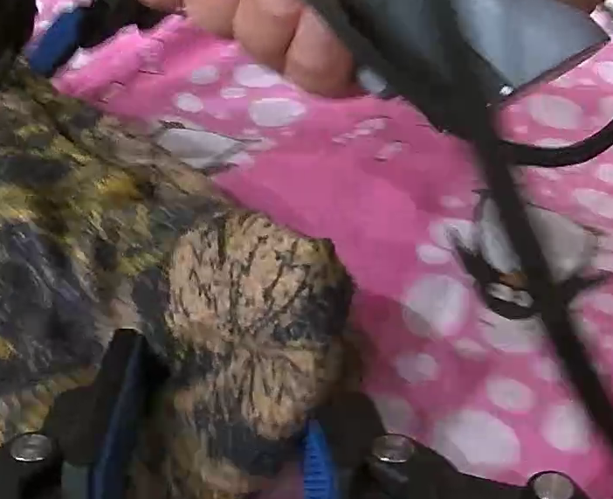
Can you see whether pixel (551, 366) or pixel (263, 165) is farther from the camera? pixel (263, 165)
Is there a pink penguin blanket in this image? yes
